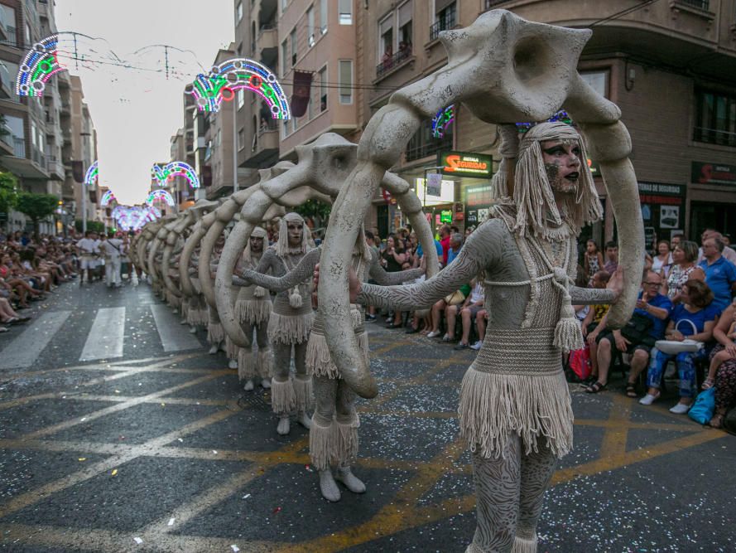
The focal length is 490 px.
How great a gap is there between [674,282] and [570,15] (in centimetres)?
818

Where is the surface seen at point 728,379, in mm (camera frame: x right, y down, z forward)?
(3462, 986, 4621)

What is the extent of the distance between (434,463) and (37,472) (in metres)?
3.07

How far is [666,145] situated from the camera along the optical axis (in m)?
13.0

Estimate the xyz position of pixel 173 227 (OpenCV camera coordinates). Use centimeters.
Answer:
(-418, -105, 1081)

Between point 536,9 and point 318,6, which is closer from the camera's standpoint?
point 536,9

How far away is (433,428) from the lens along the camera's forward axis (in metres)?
4.64

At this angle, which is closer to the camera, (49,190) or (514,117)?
(514,117)

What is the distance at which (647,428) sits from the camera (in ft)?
15.2

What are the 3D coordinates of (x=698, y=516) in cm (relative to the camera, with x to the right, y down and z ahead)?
(213, 154, 310)

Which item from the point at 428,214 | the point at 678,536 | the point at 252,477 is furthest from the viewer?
the point at 428,214

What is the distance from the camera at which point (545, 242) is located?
217 cm

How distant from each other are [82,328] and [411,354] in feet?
22.3

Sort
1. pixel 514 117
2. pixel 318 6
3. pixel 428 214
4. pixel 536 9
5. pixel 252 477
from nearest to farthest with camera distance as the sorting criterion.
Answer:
pixel 514 117, pixel 252 477, pixel 536 9, pixel 428 214, pixel 318 6

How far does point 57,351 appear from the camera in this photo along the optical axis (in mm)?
8182

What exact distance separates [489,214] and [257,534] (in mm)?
2326

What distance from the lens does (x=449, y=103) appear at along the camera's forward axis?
1.83 metres

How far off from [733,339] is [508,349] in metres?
4.07

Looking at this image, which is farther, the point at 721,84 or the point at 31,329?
the point at 721,84

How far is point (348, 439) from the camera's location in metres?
3.51

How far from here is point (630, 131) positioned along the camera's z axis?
1238 centimetres

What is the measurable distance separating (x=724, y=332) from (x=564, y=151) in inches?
167

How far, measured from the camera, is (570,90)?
2.07 meters
